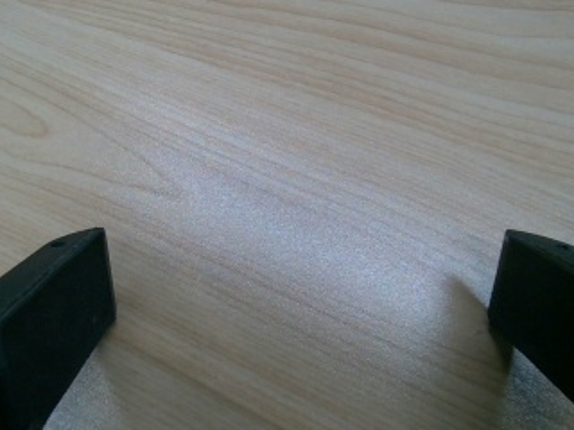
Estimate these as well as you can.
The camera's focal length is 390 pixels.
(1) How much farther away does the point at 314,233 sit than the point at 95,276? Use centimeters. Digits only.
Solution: 3.9
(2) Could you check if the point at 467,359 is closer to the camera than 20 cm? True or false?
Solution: true
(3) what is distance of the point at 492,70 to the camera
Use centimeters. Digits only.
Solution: 14.5
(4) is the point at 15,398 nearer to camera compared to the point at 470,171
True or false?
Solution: true
